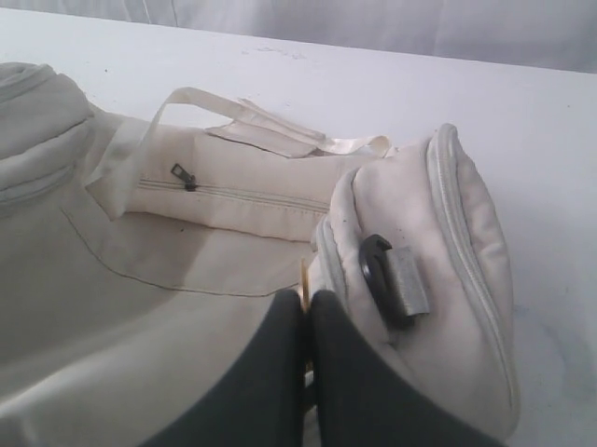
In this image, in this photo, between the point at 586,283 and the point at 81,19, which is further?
the point at 81,19

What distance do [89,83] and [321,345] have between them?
0.611 m

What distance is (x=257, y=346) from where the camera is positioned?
0.287 feet

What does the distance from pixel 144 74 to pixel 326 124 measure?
25.9 cm

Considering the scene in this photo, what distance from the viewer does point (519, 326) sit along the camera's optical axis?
38.5 centimetres

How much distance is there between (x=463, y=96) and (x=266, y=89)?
0.824ft

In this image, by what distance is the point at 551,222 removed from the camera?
456mm

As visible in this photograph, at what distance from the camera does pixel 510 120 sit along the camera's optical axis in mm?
558

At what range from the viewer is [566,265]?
1.390 ft

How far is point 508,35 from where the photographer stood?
660 mm

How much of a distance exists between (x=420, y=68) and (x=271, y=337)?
0.601 m

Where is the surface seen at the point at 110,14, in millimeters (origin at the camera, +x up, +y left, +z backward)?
(305, 303, -750)

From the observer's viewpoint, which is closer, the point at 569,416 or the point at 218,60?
the point at 569,416

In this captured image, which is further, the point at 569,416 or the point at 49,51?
the point at 49,51

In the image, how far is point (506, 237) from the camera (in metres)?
0.444

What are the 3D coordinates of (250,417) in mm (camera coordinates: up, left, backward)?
(-31, 7, -66)

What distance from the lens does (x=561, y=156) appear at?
0.517m

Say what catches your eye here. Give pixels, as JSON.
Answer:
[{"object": "clip", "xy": [379, 275]}]
